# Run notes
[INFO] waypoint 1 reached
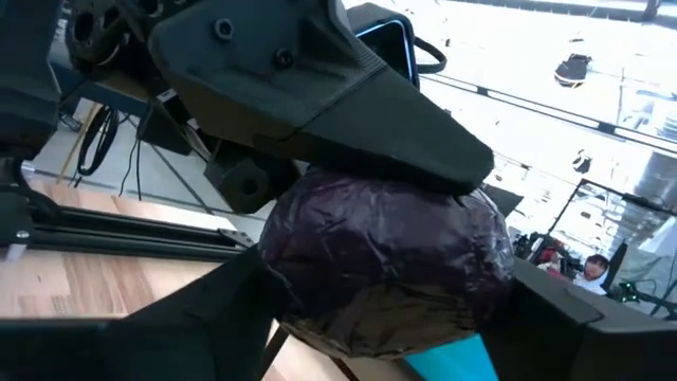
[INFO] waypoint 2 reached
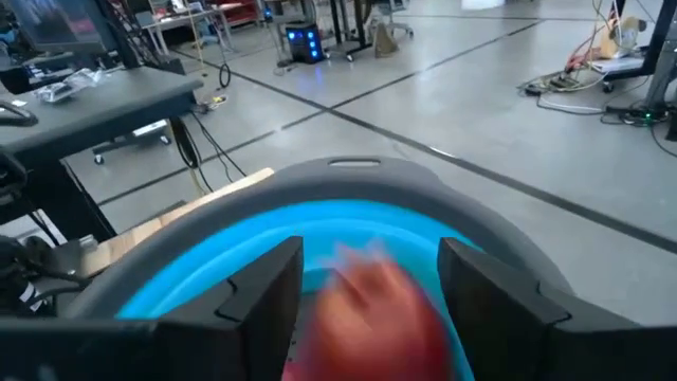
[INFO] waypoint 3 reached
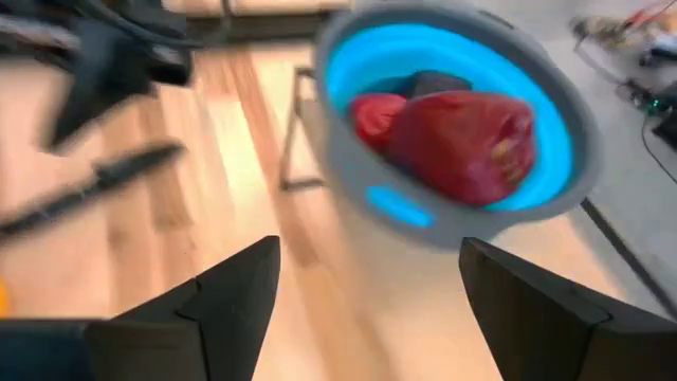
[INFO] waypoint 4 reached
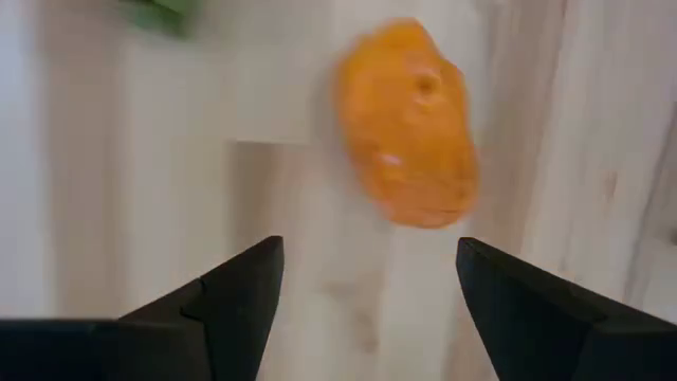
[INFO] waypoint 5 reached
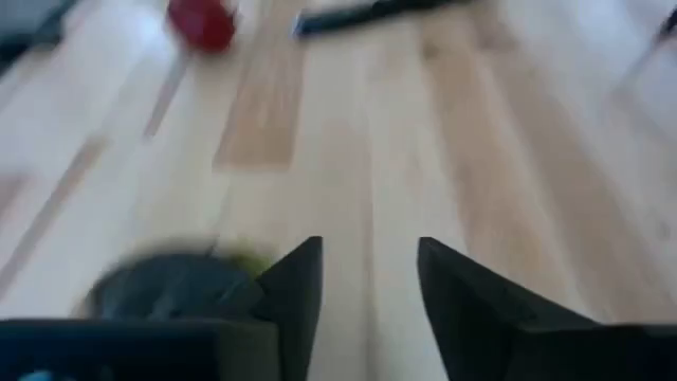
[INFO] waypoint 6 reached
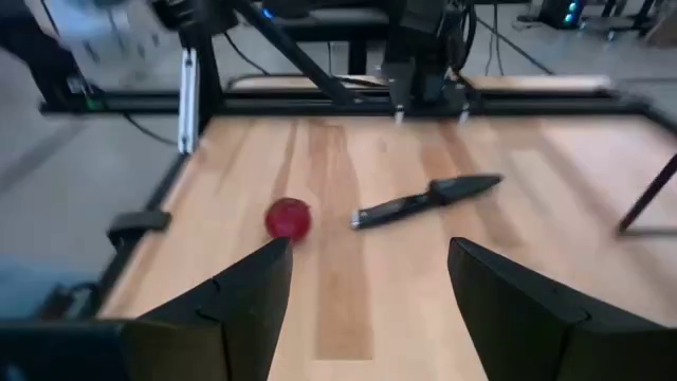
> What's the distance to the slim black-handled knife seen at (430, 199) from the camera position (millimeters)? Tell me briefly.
Close to 392mm.
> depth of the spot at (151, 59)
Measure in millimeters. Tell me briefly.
Around 2927mm.
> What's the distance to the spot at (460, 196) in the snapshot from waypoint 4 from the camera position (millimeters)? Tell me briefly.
155mm.
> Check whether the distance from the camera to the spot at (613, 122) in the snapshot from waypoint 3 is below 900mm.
no
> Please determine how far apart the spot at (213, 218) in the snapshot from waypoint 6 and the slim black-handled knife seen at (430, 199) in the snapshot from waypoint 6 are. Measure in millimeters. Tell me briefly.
Looks like 245mm.
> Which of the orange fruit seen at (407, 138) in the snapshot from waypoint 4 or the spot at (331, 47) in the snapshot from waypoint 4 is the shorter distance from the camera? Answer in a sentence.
The orange fruit seen at (407, 138) in the snapshot from waypoint 4 sits closer.
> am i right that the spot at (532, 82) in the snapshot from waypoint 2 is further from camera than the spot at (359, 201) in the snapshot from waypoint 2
yes
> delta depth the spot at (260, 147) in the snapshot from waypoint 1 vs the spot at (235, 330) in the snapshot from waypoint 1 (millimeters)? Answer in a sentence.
The spot at (260, 147) in the snapshot from waypoint 1 is farther by 20mm.
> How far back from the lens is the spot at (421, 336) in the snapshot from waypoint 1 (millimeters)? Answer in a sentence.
It's about 77mm away.
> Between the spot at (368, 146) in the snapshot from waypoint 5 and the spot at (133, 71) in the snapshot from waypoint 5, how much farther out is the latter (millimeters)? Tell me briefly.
About 59mm.
